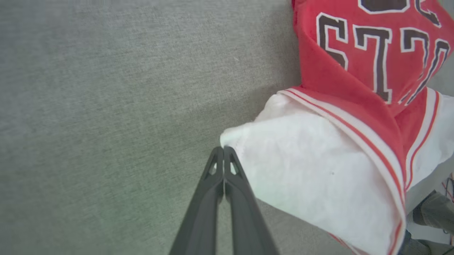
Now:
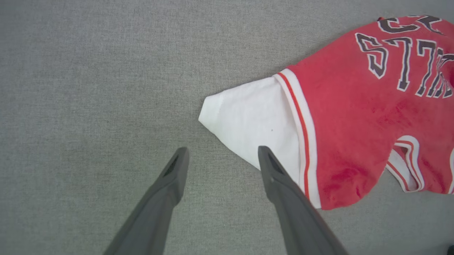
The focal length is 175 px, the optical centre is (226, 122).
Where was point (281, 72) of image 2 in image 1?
moved
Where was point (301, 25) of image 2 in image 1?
[168, 62]
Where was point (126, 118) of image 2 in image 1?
out of view
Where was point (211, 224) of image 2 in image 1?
out of view
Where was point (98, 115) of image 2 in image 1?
out of view
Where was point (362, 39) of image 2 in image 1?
moved
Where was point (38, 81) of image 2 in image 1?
out of view
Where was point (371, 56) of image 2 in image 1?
moved
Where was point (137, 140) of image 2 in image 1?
out of view
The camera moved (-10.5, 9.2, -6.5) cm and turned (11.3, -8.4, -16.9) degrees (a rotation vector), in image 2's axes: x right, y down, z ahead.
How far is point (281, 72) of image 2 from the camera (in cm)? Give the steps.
Same point in image 1: it moved, so can't triangulate
Depth ≈ 16.3 cm
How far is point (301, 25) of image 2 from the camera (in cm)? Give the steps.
Same point in image 1: (168, 62)
Lens distortion: small
Corrected for the turn = (168, 62) rotated by (-11.3, 8.4, 16.9) degrees = (211, 90)
Disparity in x = 211 - 301 = -90 px
Pixels from centre = 211 - 226 = -15 px
Depth = (focal length × move right - pixels from centre × move ahead) / disparity = (175 × (-10.5) - (-15) × (-6.5)) / (-90) = (-1837.5 - 97.5) / (-90) = -1935 / (-90) = 21.5 cm
